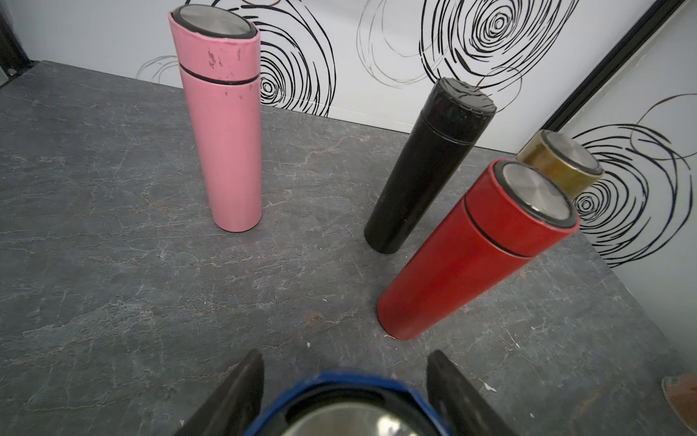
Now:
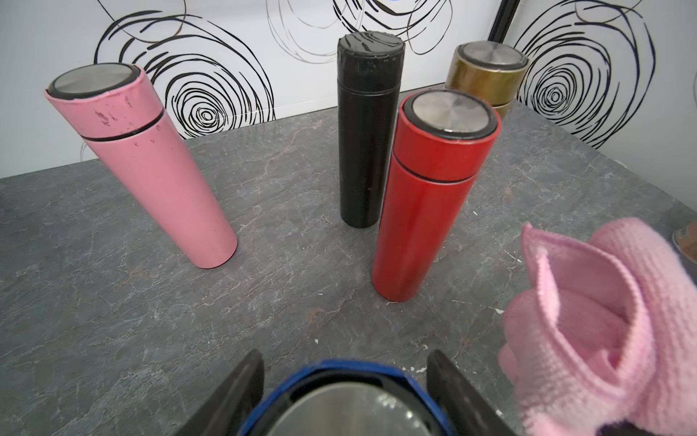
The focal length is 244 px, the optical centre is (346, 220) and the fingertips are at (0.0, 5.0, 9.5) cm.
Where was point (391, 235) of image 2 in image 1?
[420, 275]
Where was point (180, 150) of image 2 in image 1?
[256, 114]
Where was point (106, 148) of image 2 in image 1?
[199, 86]
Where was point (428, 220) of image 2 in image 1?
[469, 277]
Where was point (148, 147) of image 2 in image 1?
[234, 101]
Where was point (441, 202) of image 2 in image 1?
[490, 266]
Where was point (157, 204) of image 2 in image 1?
[214, 153]
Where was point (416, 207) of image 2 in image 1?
[463, 260]
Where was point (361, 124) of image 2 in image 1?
[425, 160]
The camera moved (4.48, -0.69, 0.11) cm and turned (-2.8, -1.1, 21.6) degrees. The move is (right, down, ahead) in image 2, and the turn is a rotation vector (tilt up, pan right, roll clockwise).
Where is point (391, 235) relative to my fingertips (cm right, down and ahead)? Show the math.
Same point in image 1: (420, 275)
Lens distortion: small
Corrected for the turn = (420, 275) rotated by (2.8, 1.1, -21.6) degrees = (437, 231)
Parallax in x = 437 − 391 = 46 px
Pixels from centre = 437 − 346 = 91 px
Depth = (focal length × move right − pixels from centre × move ahead) ÷ parallax = (244 × 4.48 − 91 × 0.11) ÷ 46 = (1093.12 − 10.01) ÷ 46 = 1083.11 ÷ 46 = 23.5 cm
Right of the camera = (x − centre x) × depth ÷ focal length = (391 − 346) × 23.5 ÷ 244 = 4.3 cm
Down from the camera = (y − centre y) × depth ÷ focal length = (235 − 220) × 23.5 ÷ 244 = 1.4 cm
Offset = (right, down, depth) − fingertips = (4.3, 1.4, 23.5) − (0.0, 5.0, 9.5) = (4.3, -3.6, 14.0) cm
Would the fingertips close on that exact spot? no
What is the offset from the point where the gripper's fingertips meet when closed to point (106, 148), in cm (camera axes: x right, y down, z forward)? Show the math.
Same point in image 1: (199, 86)
Lens distortion: small
Corrected for the turn = (199, 86) rotated by (2.8, 1.1, -21.6) degrees = (161, 136)
Parallax in x = 161 − 106 = 55 px
Pixels from centre = 161 − 346 = -185 px
Depth = (focal length × move right − pixels from centre × move ahead) ÷ parallax = (244 × 4.48 − (-185) × 0.11) ÷ 55 = (1093.12 − (-20.35)) ÷ 55 = 1113.47 ÷ 55 = 20.2 cm
Right of the camera ≈ -19.9 cm
Down from the camera ≈ -5.6 cm
Offset = (right, down, depth) − fingertips = (-19.9, -5.6, 20.2) − (0.0, 5.0, 9.5) = (-19.9, -10.6, 10.7) cm
Would the fingertips close on that exact spot? no
